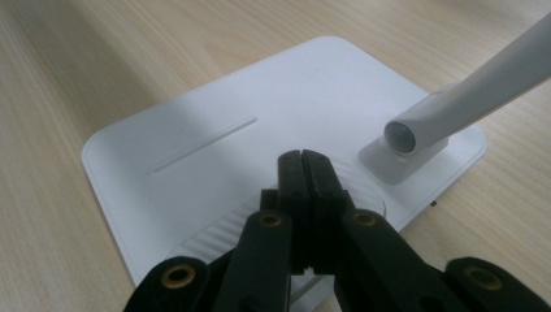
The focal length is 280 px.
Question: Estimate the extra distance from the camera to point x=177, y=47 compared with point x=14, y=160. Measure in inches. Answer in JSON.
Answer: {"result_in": 2.2}

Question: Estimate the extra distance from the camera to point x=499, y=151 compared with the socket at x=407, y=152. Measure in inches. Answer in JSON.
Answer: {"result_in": 1.9}

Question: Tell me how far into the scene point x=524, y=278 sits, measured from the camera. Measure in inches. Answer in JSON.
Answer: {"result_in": 4.9}

